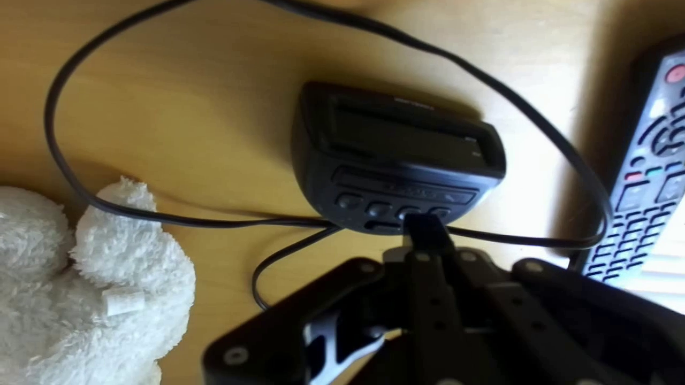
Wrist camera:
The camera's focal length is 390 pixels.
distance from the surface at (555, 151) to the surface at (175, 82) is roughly 20.1 centimetres
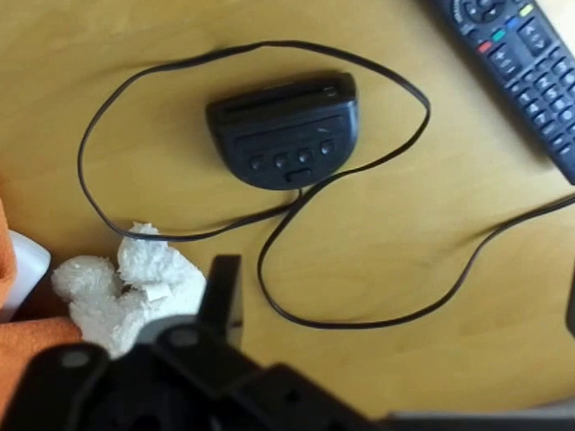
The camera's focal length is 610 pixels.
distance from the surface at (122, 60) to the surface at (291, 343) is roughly 26.1 centimetres
